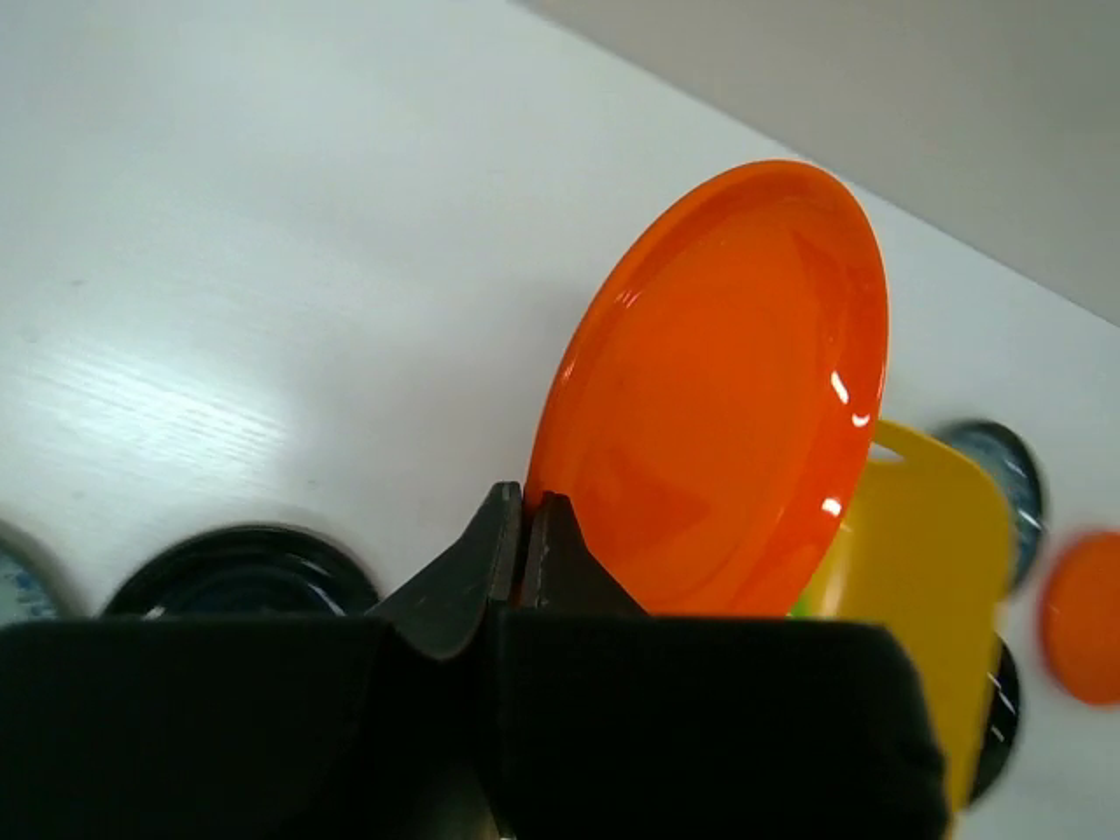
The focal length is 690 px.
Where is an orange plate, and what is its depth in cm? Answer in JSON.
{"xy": [1082, 587], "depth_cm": 57.9}
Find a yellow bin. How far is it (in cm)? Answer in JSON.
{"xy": [916, 564], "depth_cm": 44.7}
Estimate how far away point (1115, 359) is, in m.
0.603
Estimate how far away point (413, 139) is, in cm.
39.7
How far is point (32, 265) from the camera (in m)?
0.334
